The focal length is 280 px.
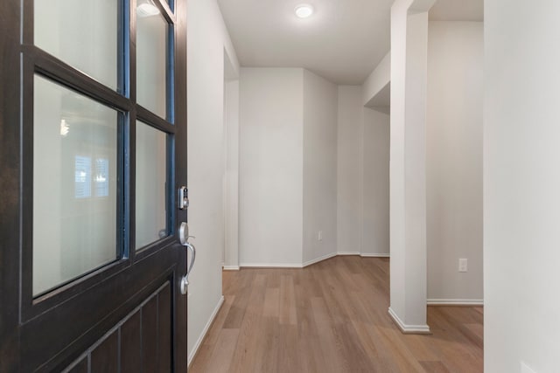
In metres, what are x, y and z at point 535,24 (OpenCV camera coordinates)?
(0.80, -0.51, 0.87)

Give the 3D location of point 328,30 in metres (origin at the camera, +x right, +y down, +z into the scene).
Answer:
(0.50, -1.62, 2.84)

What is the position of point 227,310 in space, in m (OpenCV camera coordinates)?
(-0.47, 1.12, 2.48)

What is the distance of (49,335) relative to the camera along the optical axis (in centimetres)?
42

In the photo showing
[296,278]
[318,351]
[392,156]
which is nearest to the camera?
[318,351]

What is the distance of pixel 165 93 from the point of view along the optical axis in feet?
3.04

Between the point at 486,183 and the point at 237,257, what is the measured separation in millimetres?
3066

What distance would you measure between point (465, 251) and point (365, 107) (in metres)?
2.65

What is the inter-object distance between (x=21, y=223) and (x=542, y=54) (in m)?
1.32

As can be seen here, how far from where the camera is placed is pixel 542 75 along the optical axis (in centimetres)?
84

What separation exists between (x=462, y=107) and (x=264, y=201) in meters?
2.45

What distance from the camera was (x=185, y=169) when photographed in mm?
1052

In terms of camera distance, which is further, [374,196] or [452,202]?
[374,196]

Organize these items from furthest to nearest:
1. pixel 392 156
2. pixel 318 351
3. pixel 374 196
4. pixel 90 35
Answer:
pixel 374 196
pixel 392 156
pixel 318 351
pixel 90 35

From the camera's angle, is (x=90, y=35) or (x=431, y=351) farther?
(x=431, y=351)

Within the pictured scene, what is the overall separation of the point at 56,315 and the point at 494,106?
1417mm

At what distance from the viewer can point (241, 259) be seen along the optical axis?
3.75m

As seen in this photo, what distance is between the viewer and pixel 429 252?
2.60 m

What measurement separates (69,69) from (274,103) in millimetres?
3439

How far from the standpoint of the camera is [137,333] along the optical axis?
69 cm

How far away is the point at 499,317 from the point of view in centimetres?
103

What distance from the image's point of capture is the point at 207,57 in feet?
6.97

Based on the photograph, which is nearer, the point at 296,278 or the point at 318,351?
the point at 318,351
